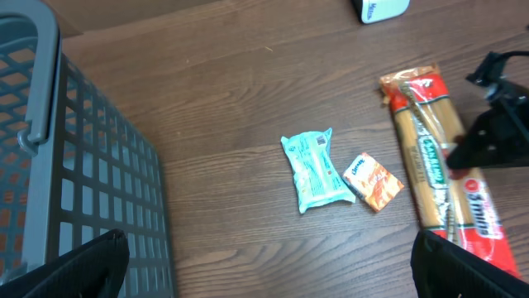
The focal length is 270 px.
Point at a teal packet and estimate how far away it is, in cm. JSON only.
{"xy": [322, 189], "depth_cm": 39.1}
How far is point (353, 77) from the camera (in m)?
0.483
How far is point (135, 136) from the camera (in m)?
0.375
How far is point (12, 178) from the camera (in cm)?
41.6
